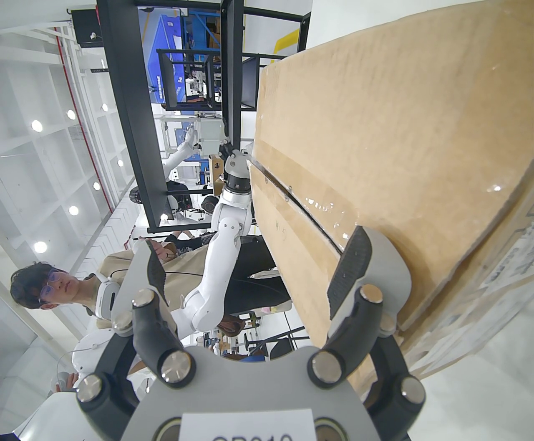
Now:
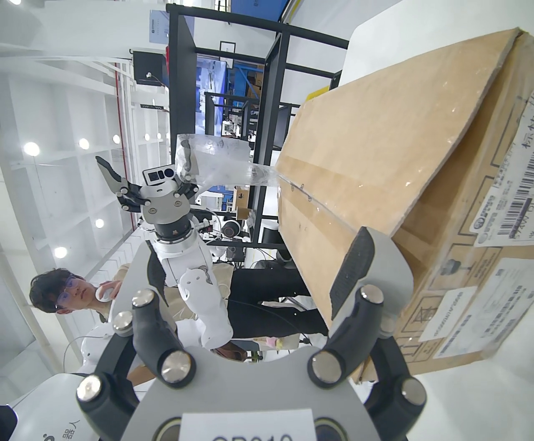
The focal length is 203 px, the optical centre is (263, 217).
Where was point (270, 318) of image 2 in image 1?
[261, 291]
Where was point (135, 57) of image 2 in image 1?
[74, 17]
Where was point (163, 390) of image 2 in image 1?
on the gripper
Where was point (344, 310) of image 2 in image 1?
on the gripper
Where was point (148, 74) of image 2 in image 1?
[92, 35]
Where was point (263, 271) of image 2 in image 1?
[250, 245]
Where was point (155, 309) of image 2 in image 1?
on the gripper
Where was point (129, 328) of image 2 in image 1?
on the gripper
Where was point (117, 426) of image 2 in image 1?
on the gripper
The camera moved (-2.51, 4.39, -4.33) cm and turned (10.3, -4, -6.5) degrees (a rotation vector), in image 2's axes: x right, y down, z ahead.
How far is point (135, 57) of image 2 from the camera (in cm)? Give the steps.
Same point in image 1: (74, 17)
Lens distortion: too large to triangulate
Depth by eye ≈ 284.6 cm
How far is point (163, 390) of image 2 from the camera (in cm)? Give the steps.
Same point in image 1: it moves with the camera, so can't triangulate
Depth by eye ≈ 5.2 cm
